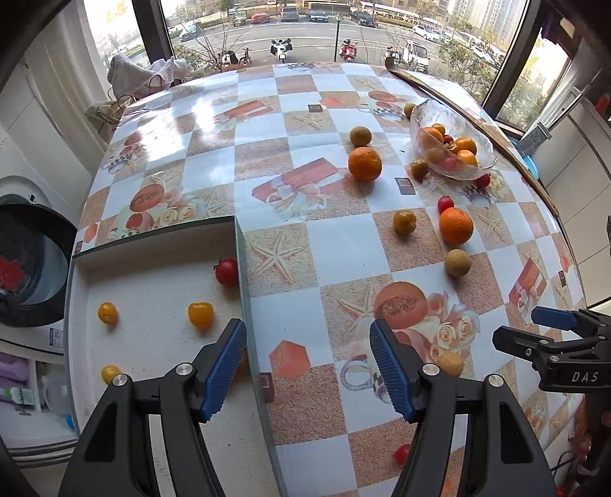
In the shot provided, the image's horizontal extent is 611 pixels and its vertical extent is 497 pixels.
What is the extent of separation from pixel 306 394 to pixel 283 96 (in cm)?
39.1

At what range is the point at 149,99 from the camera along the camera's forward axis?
12.30 inches

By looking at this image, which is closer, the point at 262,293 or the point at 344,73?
the point at 262,293

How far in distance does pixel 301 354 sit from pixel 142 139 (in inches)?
15.34

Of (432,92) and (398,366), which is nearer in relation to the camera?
(398,366)

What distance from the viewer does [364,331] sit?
181mm

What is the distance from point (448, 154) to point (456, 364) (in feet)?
0.68

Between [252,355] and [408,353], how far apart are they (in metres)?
0.11

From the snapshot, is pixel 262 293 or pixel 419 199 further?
pixel 419 199

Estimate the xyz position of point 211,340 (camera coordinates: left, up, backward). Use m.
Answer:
(0.078, -0.064, -0.172)

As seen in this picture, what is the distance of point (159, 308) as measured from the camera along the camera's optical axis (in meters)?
0.18

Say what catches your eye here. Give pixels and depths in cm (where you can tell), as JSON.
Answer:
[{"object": "washing machine", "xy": [30, 267]}, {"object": "grey-rimmed tray", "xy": [240, 267], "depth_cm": 16.7}]

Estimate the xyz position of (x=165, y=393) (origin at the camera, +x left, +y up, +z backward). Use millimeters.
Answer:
(47, -43, -59)

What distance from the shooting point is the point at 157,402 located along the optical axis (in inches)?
2.30

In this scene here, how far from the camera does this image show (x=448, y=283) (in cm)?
19.7

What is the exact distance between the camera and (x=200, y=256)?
0.20m

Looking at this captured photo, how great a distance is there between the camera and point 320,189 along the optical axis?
232 millimetres

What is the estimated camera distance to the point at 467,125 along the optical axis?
9.40 inches
